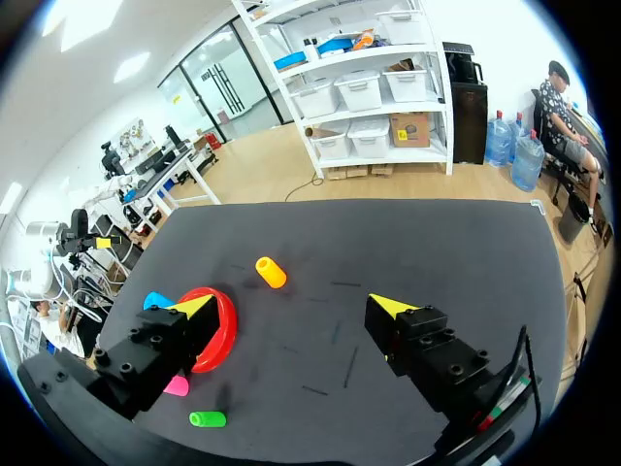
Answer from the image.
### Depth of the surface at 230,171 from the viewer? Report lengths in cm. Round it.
278 centimeters

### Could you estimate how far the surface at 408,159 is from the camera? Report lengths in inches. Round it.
50 inches

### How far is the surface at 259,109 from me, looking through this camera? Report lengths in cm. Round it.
336 centimeters

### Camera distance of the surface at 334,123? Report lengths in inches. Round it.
59 inches

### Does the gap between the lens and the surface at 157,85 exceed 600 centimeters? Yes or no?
no

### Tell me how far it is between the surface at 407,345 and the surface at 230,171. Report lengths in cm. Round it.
302 centimeters

